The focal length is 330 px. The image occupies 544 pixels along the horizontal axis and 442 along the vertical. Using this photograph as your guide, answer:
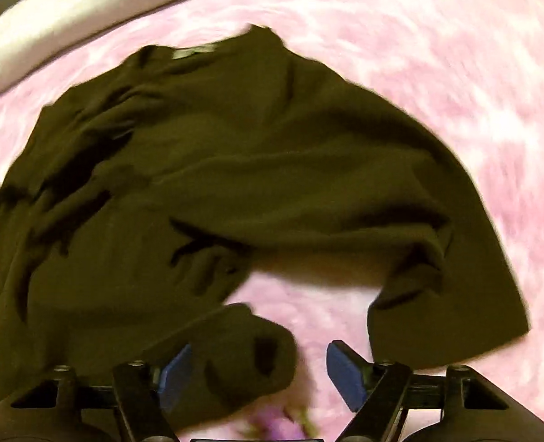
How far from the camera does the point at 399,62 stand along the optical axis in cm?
30.3

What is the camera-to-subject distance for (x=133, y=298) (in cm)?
19.0

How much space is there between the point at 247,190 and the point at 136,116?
0.148 m

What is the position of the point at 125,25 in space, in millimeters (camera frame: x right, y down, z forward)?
(-241, -348, 476)

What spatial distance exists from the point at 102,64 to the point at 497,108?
1.635ft

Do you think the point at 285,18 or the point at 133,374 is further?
the point at 285,18

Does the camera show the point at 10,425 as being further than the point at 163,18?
No

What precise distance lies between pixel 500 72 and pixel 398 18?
0.451ft

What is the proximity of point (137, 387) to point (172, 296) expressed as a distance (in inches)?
4.75

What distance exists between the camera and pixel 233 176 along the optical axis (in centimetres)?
21.1

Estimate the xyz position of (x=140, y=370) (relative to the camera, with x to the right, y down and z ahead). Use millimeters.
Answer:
(-37, 42, 84)

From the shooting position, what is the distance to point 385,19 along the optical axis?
343 mm

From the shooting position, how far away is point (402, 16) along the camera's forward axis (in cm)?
34.3

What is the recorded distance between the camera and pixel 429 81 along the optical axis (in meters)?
0.286

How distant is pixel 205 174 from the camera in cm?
21.1

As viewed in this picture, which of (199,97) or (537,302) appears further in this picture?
(199,97)

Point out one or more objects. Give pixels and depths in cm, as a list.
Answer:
- pink blanket (507,109): 25.8 cm
- dark shirt (221,169): 21.2 cm

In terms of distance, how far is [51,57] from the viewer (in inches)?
19.39
